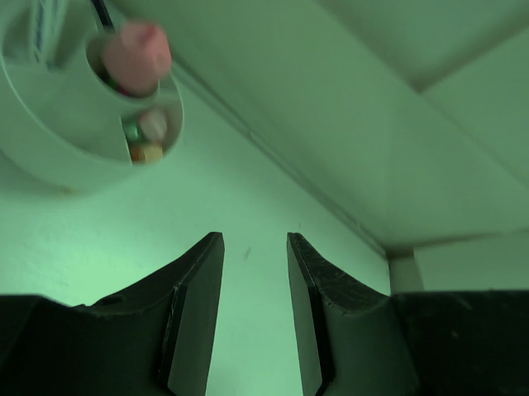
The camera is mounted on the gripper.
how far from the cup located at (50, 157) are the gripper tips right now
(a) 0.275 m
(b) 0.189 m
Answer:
(b)
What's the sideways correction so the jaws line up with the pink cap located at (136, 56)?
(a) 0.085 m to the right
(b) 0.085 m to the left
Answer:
(b)
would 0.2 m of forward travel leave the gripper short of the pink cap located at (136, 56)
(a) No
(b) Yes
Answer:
(a)
